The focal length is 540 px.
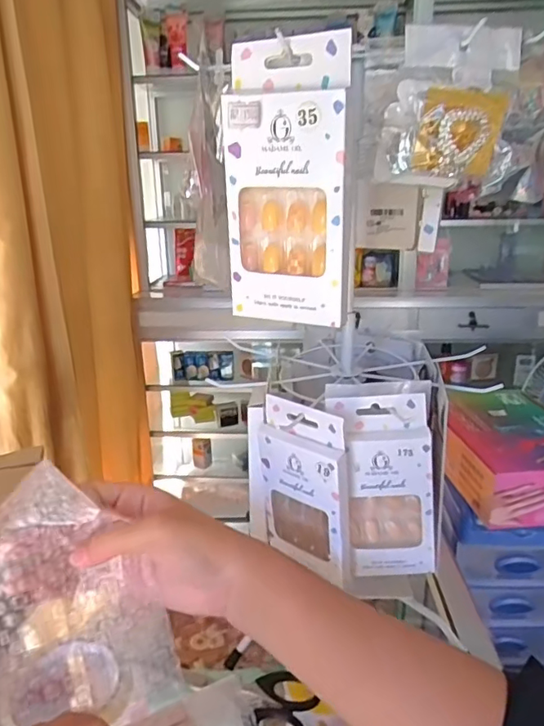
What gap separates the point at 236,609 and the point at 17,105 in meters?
1.089

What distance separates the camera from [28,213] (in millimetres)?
1147

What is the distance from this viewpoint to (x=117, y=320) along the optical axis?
1.615 m

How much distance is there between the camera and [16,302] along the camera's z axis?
1129 millimetres

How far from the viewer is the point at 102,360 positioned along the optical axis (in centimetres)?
156.8

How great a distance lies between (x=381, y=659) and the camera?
312mm

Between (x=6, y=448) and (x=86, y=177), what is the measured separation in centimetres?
70.4

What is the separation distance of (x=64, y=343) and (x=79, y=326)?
20.4 cm

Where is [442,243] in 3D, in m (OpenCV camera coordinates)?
(0.601, -0.422, 1.907)

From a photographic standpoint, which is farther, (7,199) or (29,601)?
(7,199)

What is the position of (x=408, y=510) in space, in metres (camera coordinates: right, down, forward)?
(0.098, 0.105, 0.387)

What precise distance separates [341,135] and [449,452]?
471mm

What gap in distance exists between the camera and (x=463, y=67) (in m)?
0.274

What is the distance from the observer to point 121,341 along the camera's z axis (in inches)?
65.59

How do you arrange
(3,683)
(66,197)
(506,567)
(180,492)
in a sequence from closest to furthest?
(3,683) < (506,567) < (66,197) < (180,492)

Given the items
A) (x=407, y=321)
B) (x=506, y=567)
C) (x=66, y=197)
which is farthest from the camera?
(x=407, y=321)

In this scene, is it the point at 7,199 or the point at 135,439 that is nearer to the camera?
the point at 7,199

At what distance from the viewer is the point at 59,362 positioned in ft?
4.158

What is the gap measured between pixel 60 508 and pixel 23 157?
1.005m

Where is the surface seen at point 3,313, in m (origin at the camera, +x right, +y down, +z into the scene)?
(-0.556, -0.102, 1.120)

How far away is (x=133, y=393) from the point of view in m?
1.773

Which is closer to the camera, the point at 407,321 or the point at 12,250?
the point at 12,250

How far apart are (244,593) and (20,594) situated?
132 millimetres
